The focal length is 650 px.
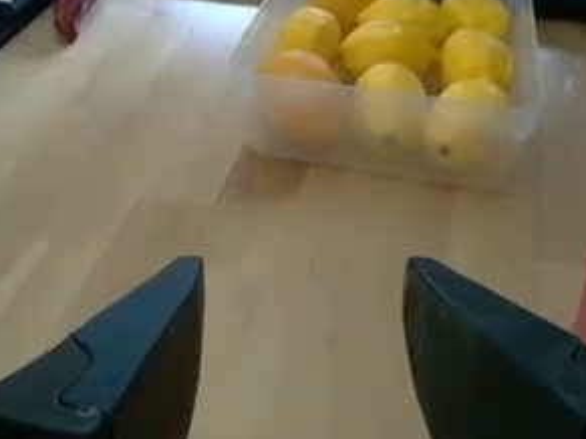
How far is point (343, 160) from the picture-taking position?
1.397 ft

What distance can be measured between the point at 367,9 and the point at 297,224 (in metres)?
0.217

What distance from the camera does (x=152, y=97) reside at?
484 mm

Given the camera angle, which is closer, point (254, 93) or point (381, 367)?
point (381, 367)

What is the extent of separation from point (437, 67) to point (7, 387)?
1.489 feet

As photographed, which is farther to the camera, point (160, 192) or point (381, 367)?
point (160, 192)

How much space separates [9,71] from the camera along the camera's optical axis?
505 mm

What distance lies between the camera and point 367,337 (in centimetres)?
33.4

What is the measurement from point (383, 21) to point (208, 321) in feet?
0.907

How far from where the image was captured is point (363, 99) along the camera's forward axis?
0.391 meters

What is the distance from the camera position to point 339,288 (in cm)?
35.7

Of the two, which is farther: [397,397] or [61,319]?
[61,319]

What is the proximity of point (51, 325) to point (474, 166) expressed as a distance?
0.858ft

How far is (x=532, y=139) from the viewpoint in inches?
17.99

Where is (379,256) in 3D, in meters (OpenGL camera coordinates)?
(0.048, -0.020, -0.375)

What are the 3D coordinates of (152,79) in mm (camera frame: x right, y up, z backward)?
(-111, 110, -500)

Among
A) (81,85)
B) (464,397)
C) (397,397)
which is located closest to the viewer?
(464,397)

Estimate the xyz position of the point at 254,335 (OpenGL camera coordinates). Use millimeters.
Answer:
(-20, -58, -333)

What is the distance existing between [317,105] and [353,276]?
0.110m

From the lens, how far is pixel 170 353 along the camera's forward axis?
0.081 metres

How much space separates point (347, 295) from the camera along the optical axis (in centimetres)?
35.4

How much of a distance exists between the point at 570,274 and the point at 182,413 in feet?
1.062

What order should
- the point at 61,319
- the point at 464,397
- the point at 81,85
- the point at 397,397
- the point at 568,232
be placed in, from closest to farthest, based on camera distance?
the point at 464,397, the point at 397,397, the point at 61,319, the point at 568,232, the point at 81,85
